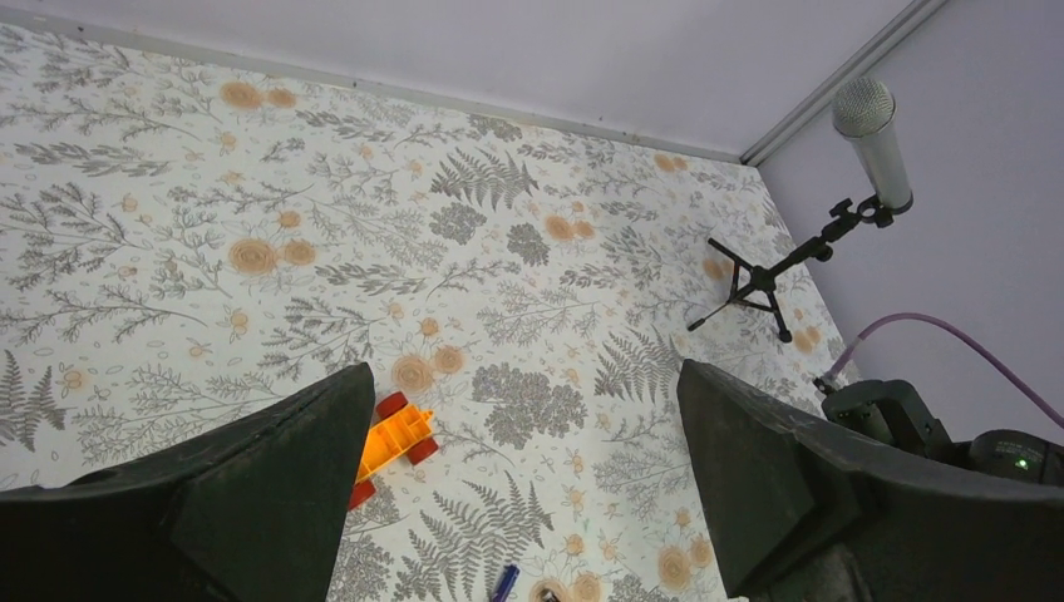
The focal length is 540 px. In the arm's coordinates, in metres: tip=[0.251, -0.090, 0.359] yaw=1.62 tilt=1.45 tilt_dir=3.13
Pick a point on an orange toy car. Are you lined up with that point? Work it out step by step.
Orange toy car: at (400, 435)
Going straight down, the gripper lands at: (330, 549)
Offset right in the picture ~ 0.038 m
Offset up in the picture ~ 0.090 m
Picture right, in the arm's axes = (cos(yaw), sin(yaw)) = (cos(1.62), sin(1.62)) = (-0.049, 0.999)
Picture up, in the arm's axes = (-sin(yaw), cos(yaw)) = (-0.999, -0.049)
Move = offset right * picture right + offset up * picture up = 0.038 * (-0.049, 0.999) + 0.090 * (-0.999, -0.049) = (-0.092, 0.034) m
Goal = tip + move = (0.251, -0.090) + (-0.092, 0.034) = (0.159, -0.056) m
Distance to move = sqrt((-0.092)**2 + 0.034**2) = 0.098 m
Lined up (within 0.02 m)? 0.098 >= 0.02, so no
